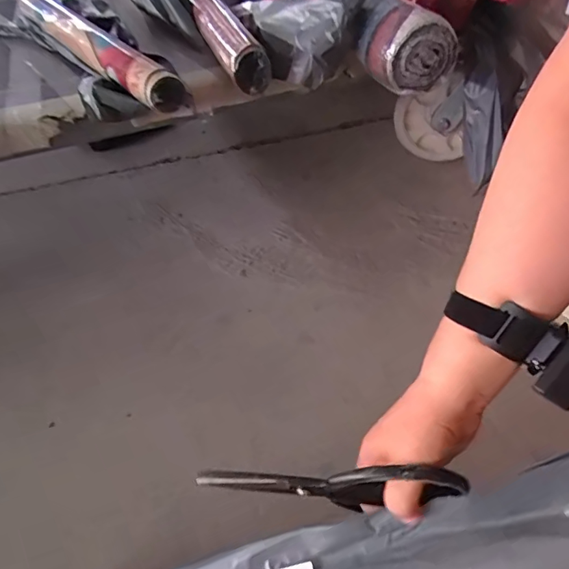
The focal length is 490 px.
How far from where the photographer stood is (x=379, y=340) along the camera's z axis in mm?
688

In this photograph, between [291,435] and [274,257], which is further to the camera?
[274,257]

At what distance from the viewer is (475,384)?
1.183ft

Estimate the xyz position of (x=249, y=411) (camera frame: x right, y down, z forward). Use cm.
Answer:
(-4.5, 16.4, 62.4)

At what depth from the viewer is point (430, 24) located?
1.852 ft

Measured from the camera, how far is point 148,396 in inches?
25.64

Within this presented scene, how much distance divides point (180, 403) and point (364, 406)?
0.785ft

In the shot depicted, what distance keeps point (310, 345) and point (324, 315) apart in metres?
0.064

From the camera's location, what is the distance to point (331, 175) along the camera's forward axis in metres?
1.023

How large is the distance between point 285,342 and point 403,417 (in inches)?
13.48

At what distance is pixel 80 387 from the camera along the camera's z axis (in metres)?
0.663

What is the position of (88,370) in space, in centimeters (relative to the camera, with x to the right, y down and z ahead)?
(-27.6, 12.1, 68.5)

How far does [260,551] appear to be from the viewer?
0.398 metres

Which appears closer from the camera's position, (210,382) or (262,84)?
(262,84)

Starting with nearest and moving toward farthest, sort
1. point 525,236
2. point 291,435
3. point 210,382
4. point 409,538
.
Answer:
1. point 525,236
2. point 409,538
3. point 291,435
4. point 210,382

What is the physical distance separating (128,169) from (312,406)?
0.713 meters

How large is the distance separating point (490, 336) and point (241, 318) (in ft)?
1.466

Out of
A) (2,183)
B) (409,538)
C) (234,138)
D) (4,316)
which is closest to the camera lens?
(409,538)

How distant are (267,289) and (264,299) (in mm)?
23

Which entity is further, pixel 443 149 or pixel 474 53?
pixel 443 149

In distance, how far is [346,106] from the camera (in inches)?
43.12

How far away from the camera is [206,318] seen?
0.755 metres

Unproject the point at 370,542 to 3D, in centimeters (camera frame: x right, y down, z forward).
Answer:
(6.9, 20.8, 38.9)
